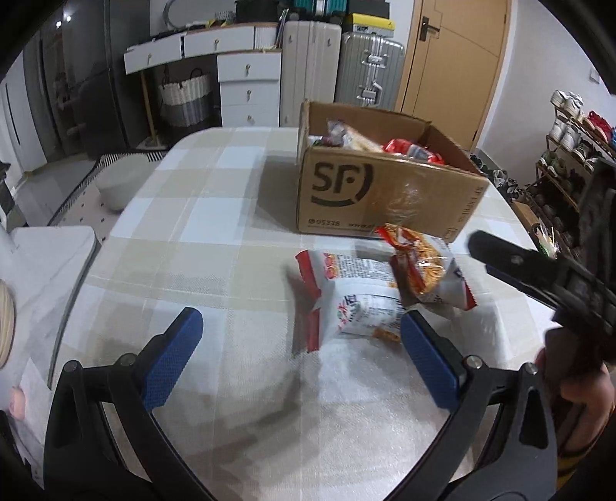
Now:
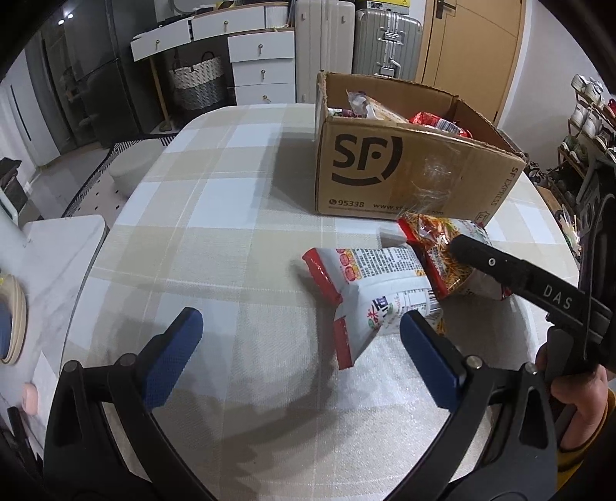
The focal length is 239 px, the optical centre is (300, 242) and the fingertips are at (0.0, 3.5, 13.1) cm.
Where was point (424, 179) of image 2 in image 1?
[394, 200]
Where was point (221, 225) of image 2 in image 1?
[210, 241]
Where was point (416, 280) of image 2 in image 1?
[387, 290]
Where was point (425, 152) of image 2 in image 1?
[394, 176]
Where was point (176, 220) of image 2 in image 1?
[169, 235]
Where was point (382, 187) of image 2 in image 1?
[355, 208]
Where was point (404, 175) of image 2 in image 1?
[376, 197]
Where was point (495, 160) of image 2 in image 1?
[460, 181]
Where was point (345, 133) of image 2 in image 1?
[323, 161]
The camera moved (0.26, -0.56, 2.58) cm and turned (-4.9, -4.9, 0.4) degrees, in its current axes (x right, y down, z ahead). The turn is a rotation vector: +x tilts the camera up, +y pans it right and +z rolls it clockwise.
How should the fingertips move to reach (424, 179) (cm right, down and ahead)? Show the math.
Same point in image 1: (394, 200)
Lens distortion: too large to triangulate
Depth by eye ≈ 17.6 cm
Right of the camera ≈ 10.4 cm
Down from the camera ≈ -5.3 cm
From the fingertips = (right, down, depth) − fingertips = (10.4, -5.3, 17.6) − (0.0, 3.5, 13.1) = (10.4, -8.8, 4.5) cm
Is that point where the fingertips would close? no
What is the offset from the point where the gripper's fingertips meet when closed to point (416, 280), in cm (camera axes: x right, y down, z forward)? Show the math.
Same point in image 1: (387, 290)
Lens distortion: too large to triangulate
Depth by eye ≈ 14.0 cm
Right of the camera ≈ 7.5 cm
Down from the camera ≈ 2.5 cm
From the fingertips = (right, down, depth) − fingertips = (7.5, 2.5, 14.0) − (0.0, 3.5, 13.1) = (7.5, -1.0, 0.9) cm
Is that point where the fingertips would close? no
